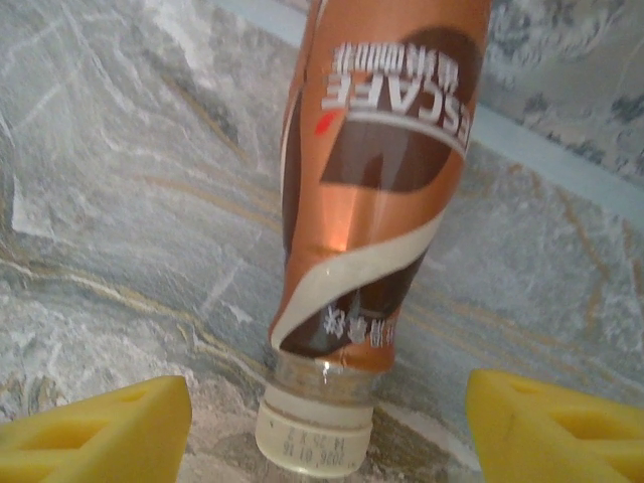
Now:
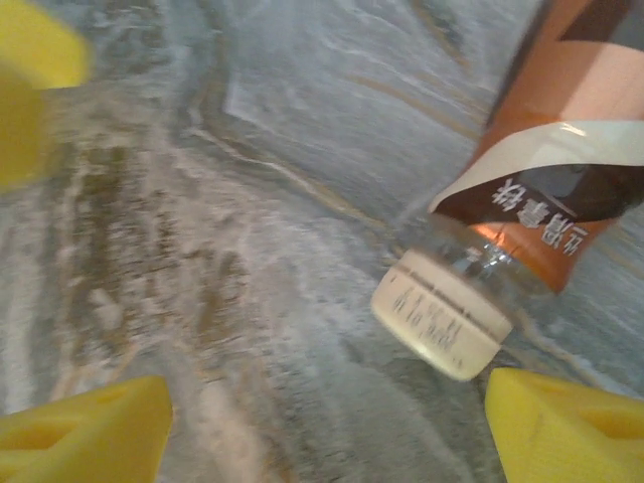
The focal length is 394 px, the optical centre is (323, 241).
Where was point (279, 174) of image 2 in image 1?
[81, 286]
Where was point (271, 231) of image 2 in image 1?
[81, 346]
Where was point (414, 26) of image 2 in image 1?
[192, 121]
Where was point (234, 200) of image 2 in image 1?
[37, 322]
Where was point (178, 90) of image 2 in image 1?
out of view
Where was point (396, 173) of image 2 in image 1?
[196, 264]
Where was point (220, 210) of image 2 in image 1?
[23, 336]
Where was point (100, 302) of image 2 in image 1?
out of view
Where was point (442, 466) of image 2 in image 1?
out of view
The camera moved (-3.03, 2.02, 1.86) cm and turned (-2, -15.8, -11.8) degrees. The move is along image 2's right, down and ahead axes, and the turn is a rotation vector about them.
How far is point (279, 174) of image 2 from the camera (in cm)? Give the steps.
Match in image 1: (81, 286)
Lens distortion: small
With the camera's turn undone = (81, 286) rotated by (2, 15.8, 11.8) degrees = (209, 234)
Parallax in x = 209 - 279 = -70 px
Pixels from centre = 209 - 323 = -114 px
Depth = (focal length * move right - pixels from centre * move ahead) / parallax = (394 * (-3.03) - (-114) * 1.86) / (-70) = (-1193.82 - (-212.04)) / (-70) = -981.78 / (-70) = 14.0 cm
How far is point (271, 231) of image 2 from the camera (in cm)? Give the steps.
Match in image 1: (81, 346)
Lens distortion: small
With the camera's turn undone = (81, 346) rotated by (2, 15.8, 11.8) degrees = (200, 285)
Parallax in x = 200 - 271 = -71 px
Pixels from centre = 200 - 323 = -123 px
Depth = (focal length * move right - pixels from centre * move ahead) / parallax = (394 * (-3.03) - (-123) * 1.86) / (-71) = (-1193.82 - (-228.78)) / (-71) = -965.04 / (-71) = 13.6 cm
